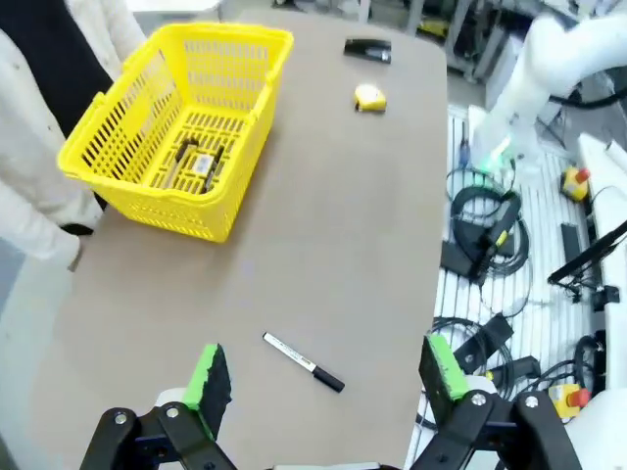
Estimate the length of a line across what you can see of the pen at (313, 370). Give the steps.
Real size ≈ 13.6 cm
Edges: (263, 336), (342, 389)
Size in the image = sqrt((342 - 263)^2 + (389 - 336)^2) = 95 px
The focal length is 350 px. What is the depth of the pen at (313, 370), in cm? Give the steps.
Distance from the camera = focal length * real size / size in the image = 350 * 13.6 / 95 = 50.1 cm
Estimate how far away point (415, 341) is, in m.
0.51
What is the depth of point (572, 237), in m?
0.77
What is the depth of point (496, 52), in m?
1.93
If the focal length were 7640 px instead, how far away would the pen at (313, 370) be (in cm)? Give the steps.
Distance from the camera = focal length * real size / size in the image = 7640 * 13.6 / 95 = 1093.7 cm
